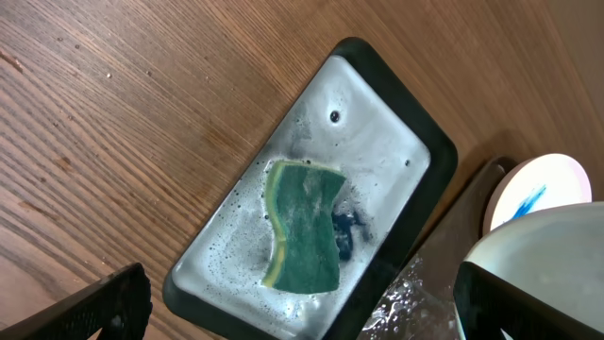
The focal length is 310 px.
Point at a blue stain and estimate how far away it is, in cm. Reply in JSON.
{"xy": [527, 204], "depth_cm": 42.6}
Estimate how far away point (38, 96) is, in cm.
21.2
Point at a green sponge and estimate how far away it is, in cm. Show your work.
Pixel: (303, 184)
Edges: (298, 293), (306, 165)
Size in pixels = sqrt((306 - 298)^2 + (293 - 165)^2) = 128 px
Physical size ≈ 11.4 cm
Distance from the camera = focal length * physical size / size in pixels = 310 * 11.4 / 128 = 27.6 cm
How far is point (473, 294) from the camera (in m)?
0.084
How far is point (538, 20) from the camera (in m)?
0.432
